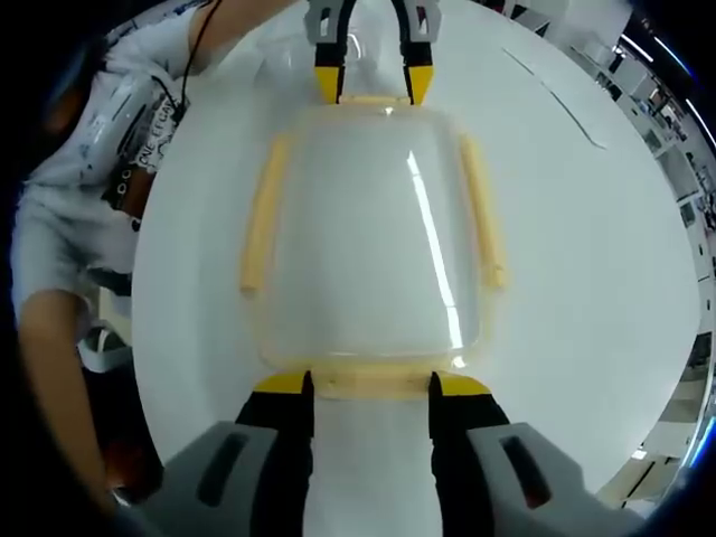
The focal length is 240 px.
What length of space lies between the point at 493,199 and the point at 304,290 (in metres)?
0.141

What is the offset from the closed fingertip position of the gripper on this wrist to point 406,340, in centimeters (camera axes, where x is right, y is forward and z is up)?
(0.7, -0.4, 1.8)

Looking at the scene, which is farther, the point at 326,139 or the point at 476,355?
the point at 326,139

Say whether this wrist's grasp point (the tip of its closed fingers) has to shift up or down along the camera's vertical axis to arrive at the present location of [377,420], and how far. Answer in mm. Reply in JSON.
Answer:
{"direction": "down", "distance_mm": 27}

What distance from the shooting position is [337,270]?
13.5 cm

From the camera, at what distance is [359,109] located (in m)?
0.173

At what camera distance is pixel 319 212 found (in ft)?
0.474

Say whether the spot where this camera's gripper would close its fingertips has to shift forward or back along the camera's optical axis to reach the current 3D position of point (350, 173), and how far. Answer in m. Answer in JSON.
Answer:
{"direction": "forward", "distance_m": 0.025}

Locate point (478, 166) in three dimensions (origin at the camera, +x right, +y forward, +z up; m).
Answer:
(0.081, 0.156, 0.081)

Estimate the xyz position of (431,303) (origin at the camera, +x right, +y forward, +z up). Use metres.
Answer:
(0.033, 0.129, -0.018)

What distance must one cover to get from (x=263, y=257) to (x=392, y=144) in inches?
4.81

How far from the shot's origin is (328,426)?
111mm

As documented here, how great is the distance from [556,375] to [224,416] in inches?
8.87

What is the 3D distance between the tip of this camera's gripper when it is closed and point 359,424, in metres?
0.039

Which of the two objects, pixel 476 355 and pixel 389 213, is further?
pixel 389 213

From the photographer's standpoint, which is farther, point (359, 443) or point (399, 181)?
point (399, 181)

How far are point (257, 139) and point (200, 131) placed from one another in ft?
0.339

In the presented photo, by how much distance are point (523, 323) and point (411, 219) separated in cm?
9.8

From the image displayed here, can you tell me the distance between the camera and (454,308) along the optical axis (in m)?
0.128

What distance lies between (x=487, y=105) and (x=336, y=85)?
0.509 feet

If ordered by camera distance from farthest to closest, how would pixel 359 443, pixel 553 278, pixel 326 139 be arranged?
pixel 326 139 > pixel 553 278 > pixel 359 443

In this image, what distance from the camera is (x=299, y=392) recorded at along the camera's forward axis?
3.25 inches

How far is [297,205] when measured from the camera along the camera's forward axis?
0.146 meters

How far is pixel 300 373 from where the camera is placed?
0.099 m

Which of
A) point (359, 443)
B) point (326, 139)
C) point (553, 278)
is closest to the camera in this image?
point (359, 443)

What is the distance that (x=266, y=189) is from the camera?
0.492ft

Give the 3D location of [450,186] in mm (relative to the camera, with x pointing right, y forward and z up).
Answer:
(54, 150, 59)
